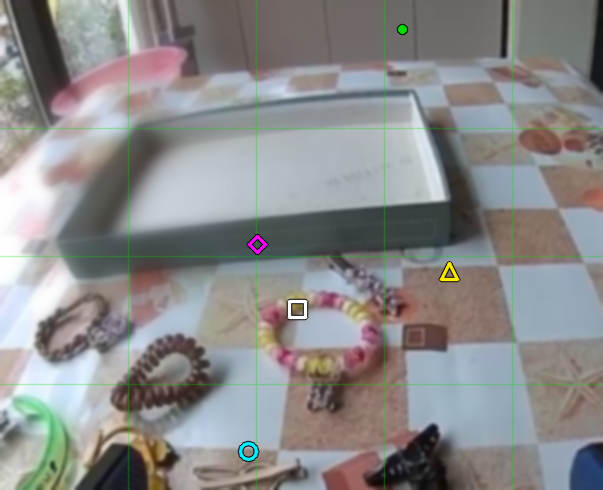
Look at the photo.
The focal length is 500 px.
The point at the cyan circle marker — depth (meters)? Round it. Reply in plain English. About 0.23 m.
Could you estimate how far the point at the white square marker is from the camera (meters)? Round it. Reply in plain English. Depth: 0.31 m.
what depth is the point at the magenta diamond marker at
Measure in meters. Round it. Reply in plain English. Maybe 0.34 m.
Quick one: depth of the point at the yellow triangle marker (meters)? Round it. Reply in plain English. Roughly 0.31 m.
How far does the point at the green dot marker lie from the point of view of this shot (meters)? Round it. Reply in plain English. Around 1.53 m.
